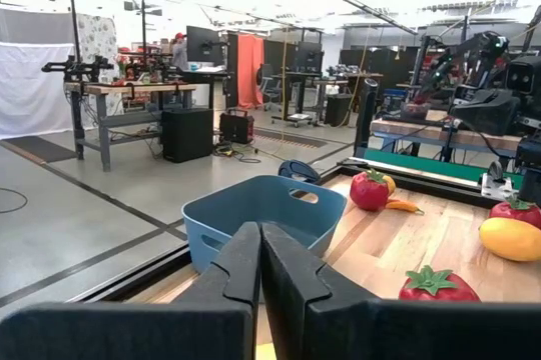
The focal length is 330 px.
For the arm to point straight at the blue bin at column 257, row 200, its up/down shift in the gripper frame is 6 in down.
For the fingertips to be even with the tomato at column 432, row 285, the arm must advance 6 in.
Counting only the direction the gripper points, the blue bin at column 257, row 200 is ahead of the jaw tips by 15 in.
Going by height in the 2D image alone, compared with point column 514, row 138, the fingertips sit lower.
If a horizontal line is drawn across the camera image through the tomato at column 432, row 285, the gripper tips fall above it.
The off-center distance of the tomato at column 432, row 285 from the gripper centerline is 7 in to the right.
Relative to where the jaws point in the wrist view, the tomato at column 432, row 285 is 5 in down.
